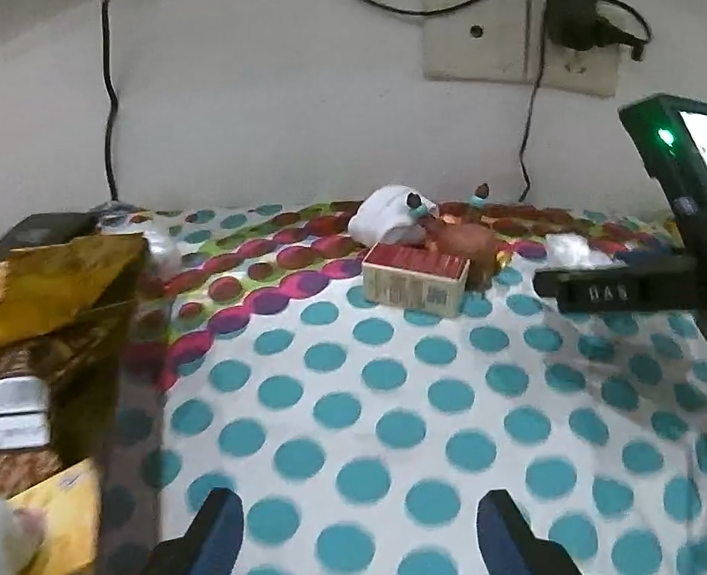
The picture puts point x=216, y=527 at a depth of 8.9 cm.
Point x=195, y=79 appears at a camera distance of 37.7 cm.
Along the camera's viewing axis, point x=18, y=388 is 18.3 cm out.
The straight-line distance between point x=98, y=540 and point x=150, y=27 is 40.0 cm.
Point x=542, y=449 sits 20.6 cm from the camera.
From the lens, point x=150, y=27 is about 34.6 cm away.
